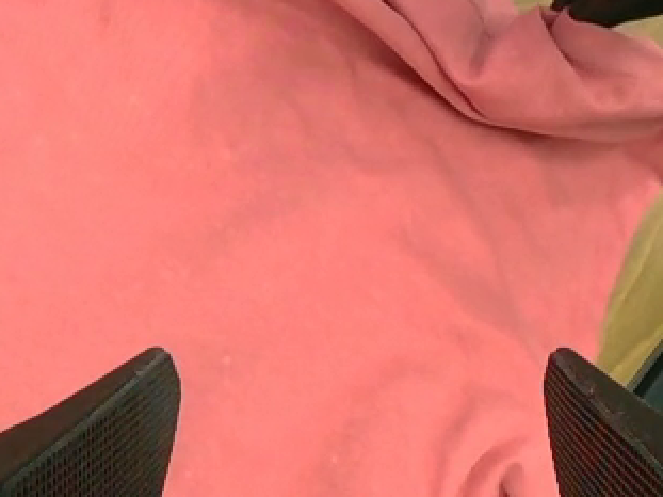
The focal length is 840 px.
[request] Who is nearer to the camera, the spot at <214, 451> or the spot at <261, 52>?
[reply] spot at <214, 451>
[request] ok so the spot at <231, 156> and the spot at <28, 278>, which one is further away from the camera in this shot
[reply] spot at <231, 156>
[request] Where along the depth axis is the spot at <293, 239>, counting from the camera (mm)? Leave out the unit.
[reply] 328
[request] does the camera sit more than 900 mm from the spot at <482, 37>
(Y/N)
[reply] N.
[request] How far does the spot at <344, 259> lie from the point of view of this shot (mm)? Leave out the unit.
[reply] 335
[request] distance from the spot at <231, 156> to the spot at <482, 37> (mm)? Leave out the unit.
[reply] 126
